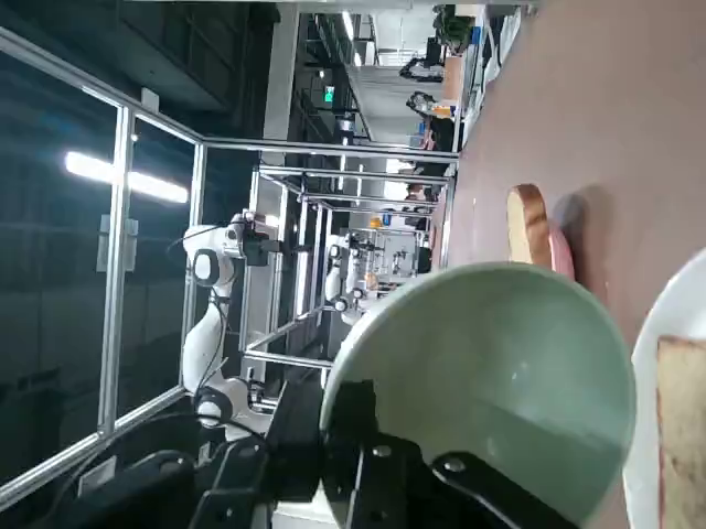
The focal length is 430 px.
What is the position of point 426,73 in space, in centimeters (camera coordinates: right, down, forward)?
(46.7, -131.0, 283.8)

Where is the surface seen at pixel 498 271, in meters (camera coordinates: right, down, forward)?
(0.050, 0.001, 0.151)

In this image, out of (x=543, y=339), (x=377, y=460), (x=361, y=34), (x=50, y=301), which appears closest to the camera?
(x=377, y=460)

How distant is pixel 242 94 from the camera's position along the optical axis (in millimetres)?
4527

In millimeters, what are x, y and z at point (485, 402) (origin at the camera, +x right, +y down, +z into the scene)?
(55, 57, 182)

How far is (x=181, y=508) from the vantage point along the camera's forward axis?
0.10 m

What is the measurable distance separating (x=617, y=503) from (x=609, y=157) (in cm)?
25.1

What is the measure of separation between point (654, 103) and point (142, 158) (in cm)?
386.4

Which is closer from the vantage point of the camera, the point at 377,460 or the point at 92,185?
the point at 377,460

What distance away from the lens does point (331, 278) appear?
11.621ft

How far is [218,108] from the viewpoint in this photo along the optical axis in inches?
166.38

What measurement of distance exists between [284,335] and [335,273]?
656 millimetres

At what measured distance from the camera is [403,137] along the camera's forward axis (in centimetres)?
591.2

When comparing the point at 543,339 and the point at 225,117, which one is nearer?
the point at 543,339

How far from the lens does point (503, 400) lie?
7.08 inches

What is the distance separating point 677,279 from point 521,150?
500mm

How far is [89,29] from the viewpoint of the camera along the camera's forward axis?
2.78 m

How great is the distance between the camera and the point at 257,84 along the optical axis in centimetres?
484.4

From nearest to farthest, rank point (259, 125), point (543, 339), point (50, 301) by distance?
point (543, 339), point (50, 301), point (259, 125)

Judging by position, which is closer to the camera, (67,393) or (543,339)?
(543,339)

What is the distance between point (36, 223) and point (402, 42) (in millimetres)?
4579

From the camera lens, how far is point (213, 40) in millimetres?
3902

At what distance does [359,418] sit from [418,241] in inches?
174.95
